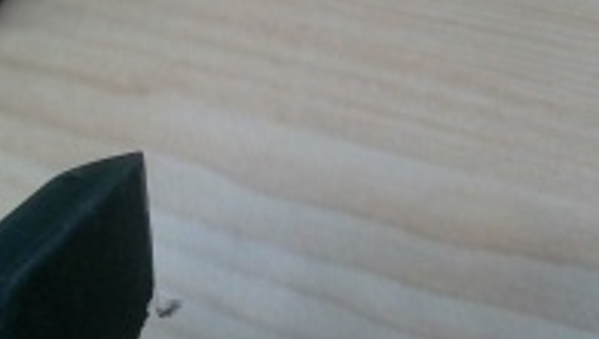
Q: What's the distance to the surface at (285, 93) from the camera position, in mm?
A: Approx. 165mm.
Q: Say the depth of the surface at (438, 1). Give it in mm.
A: Approx. 182mm.
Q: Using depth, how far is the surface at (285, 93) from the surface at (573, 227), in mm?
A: Approx. 74mm.
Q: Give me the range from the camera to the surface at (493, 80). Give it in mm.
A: Approx. 164mm.
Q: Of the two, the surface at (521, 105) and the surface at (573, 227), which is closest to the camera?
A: The surface at (573, 227).
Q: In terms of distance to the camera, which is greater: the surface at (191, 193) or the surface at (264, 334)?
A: The surface at (191, 193).
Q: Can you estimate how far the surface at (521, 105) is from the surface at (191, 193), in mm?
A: Approx. 81mm.
